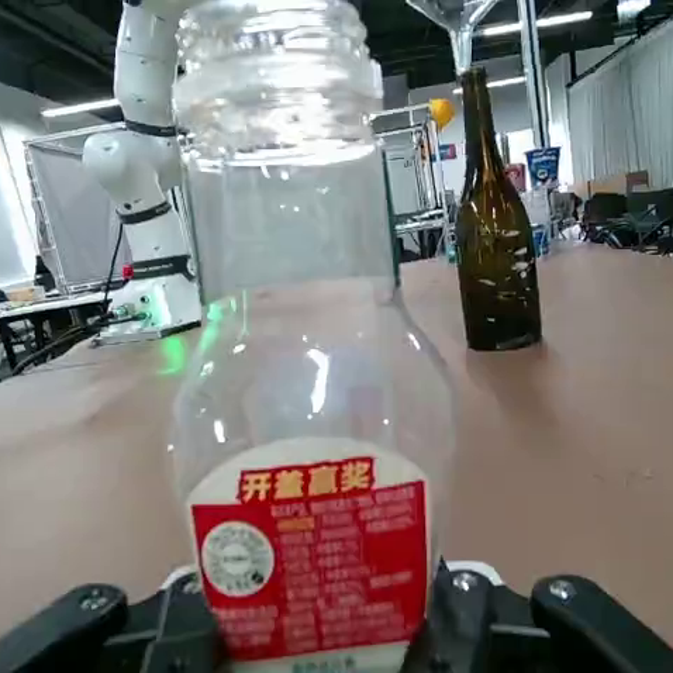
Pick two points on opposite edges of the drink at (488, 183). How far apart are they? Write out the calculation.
Real size ≈ 29.2 cm
Edges: (478, 70), (505, 349)
Size in the image = sqrt((505 - 478)^2 + (349 - 70)^2) = 280 px
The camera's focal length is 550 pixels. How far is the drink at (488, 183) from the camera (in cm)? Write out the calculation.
Depth = focal length * real size / size in the image = 550 * 29.2 / 280 = 57.4 cm
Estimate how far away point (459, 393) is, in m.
0.486
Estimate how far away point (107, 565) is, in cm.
30.2
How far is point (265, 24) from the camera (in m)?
0.099
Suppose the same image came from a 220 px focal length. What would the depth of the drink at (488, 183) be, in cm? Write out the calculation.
Depth = focal length * real size / size in the image = 220 * 29.2 / 280 = 22.9 cm
